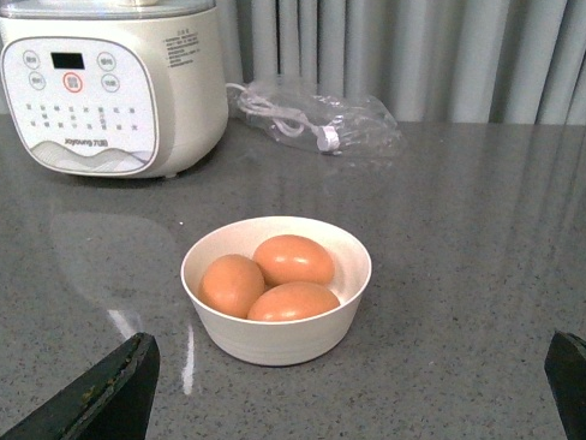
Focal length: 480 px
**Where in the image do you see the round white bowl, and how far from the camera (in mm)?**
<276, 332>, 260mm

